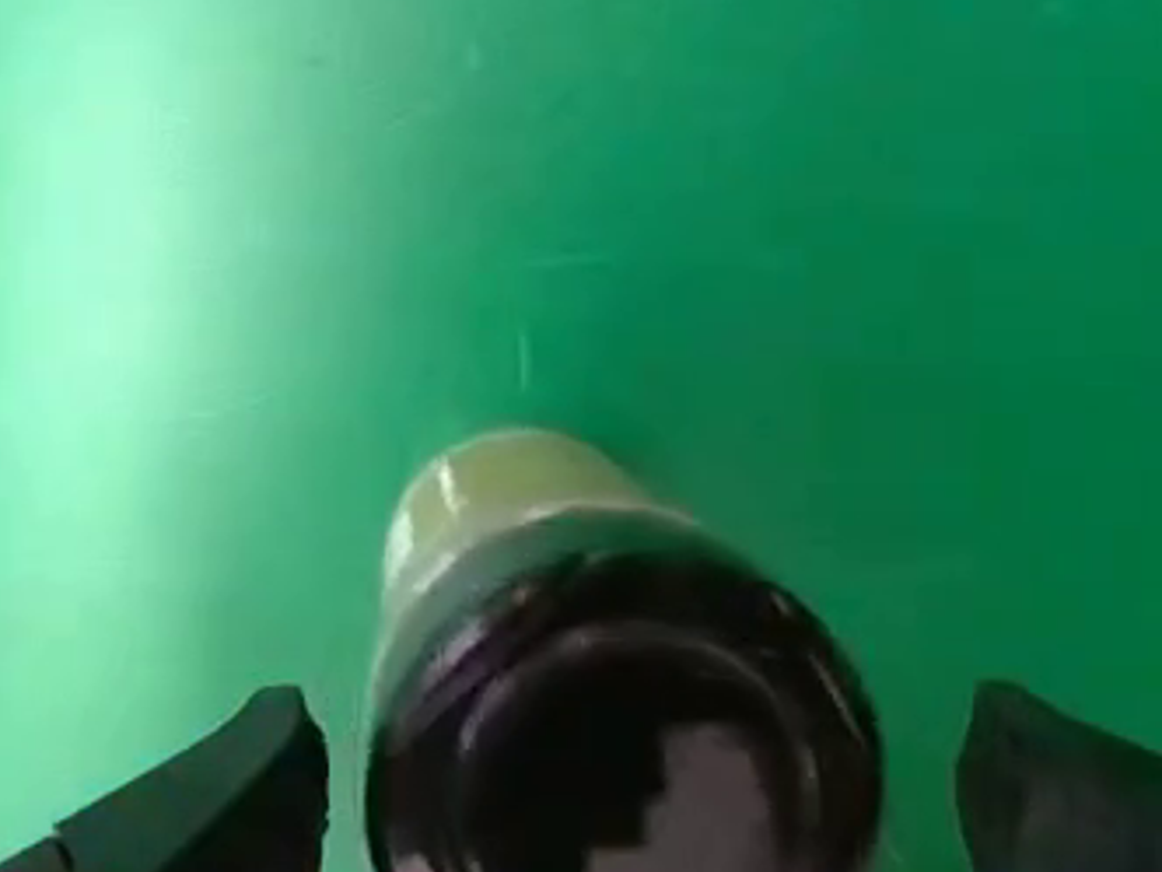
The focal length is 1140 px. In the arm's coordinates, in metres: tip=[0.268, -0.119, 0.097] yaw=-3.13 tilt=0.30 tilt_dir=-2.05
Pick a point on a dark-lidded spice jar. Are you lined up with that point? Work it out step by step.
Dark-lidded spice jar: pixel (621, 779)
Where the gripper would land: (640, 748)
Gap right in the image ≈ -0.006 m
Gap up in the image ≈ 0.002 m
Image right, in the arm's axes = (cos(yaw), sin(yaw)) = (cos(-3.13), sin(-3.13)) = (-1.000, -0.012)
Image up, in the arm's axes = (-sin(yaw), cos(yaw)) = (0.012, -1.000)
Move = gap right × image right + gap up × image up = -0.006 × (-1.000, -0.012) + 0.002 × (0.012, -1.000) = (0.006, -0.002) m
New position = tip + move = (0.268, -0.119) + (0.006, -0.002) = (0.274, -0.121) m
Distance to move = √(0.006² + (-0.002)²) = 0.006 m
Lined up (within 0.02 m)? 0.006 < 0.02, so yes
